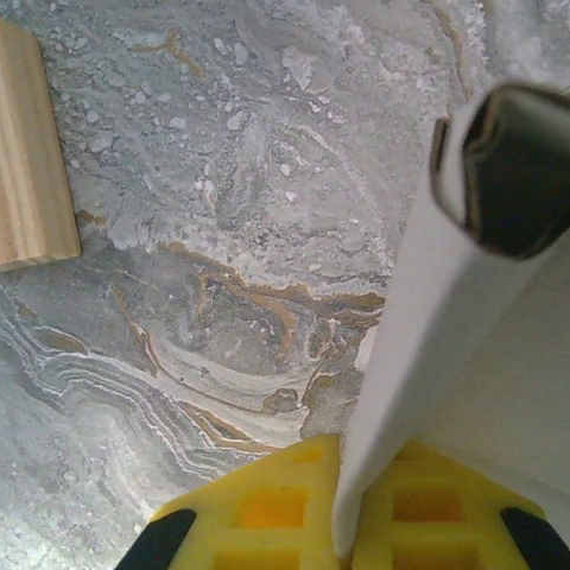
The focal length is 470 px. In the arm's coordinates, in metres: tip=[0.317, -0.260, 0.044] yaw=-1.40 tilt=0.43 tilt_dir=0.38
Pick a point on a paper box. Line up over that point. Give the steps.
Paper box: at (544, 356)
Going straight down, the gripper lands at: (353, 418)
Gap right in the picture ~ 0.044 m
Gap up in the picture ~ 0.019 m
Picture right, in the arm's axes = (cos(yaw), sin(yaw)) = (cos(-1.40), sin(-1.40)) = (0.170, -0.985)
Picture up, in the arm's axes = (-sin(yaw), cos(yaw)) = (0.985, 0.170)
Move = gap right * picture right + gap up * picture up = 0.044 * (0.170, -0.985) + 0.019 * (0.985, 0.170) = (0.026, -0.040) m
New position = tip + move = (0.317, -0.260) + (0.026, -0.040) = (0.343, -0.300) m
Distance to move = sqrt(0.026**2 + (-0.040)**2) = 0.048 m
Already lined up (within 0.02 m)? 0.048 >= 0.02, so no
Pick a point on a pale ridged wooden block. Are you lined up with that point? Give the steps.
Pale ridged wooden block: at (4, 144)
Going straight down, the gripper lands at: (353, 418)
Gap right in the picture ~ -0.085 m
Gap up in the picture ~ 0.070 m
Picture right, in the arm's axes = (cos(yaw), sin(yaw)) = (cos(-1.40), sin(-1.40)) = (0.170, -0.985)
Picture up, in the arm's axes = (-sin(yaw), cos(yaw)) = (0.985, 0.170)
Move = gap right * picture right + gap up * picture up = -0.085 * (0.170, -0.985) + 0.070 * (0.985, 0.170) = (0.055, 0.096) m
New position = tip + move = (0.317, -0.260) + (0.055, 0.096) = (0.372, -0.164) m
Distance to move = sqrt(0.055**2 + 0.096**2) = 0.111 m
Lined up (within 0.02 m)? 0.111 >= 0.02, so no
